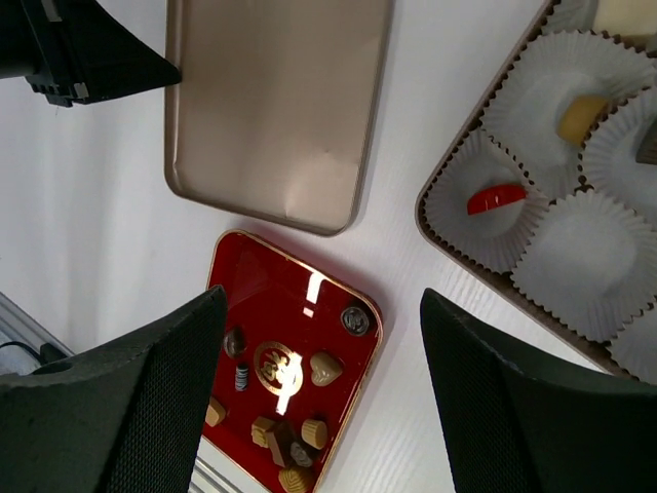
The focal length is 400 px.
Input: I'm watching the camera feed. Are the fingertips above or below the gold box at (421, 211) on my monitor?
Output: below
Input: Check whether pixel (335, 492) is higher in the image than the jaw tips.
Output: no
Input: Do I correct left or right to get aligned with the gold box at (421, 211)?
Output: right
